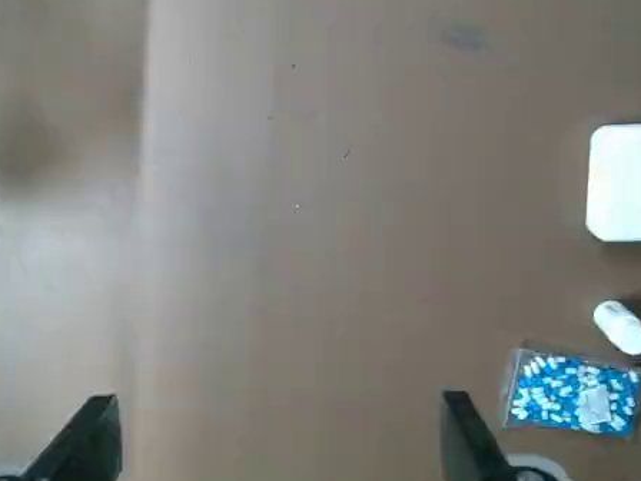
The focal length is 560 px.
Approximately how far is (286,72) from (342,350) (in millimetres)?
303

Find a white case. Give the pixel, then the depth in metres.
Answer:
(638,182), 0.508 metres

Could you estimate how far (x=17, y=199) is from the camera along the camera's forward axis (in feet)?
1.964

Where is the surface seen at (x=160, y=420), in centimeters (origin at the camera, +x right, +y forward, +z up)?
(-18.9, 66.8, -21.2)

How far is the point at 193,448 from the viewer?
67.6 cm

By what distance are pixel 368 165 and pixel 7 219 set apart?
40.2cm

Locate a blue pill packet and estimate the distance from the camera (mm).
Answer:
(574, 392), 601 mm

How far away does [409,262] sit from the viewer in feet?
1.912

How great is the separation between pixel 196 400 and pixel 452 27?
0.491 metres

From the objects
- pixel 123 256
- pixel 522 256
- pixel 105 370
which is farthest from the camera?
pixel 105 370

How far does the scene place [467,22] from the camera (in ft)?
1.659

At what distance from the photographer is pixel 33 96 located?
0.561 meters

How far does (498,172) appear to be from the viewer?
21.50 inches

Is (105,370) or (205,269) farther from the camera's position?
(105,370)

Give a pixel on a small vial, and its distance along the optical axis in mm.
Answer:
(621,325), 545 mm

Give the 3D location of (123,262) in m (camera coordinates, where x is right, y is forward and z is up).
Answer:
(-0.217, 0.611, -0.024)

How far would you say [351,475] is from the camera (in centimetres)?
67.0

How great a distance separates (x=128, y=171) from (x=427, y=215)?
315 mm

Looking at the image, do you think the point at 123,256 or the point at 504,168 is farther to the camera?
the point at 123,256

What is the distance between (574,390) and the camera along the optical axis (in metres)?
0.600
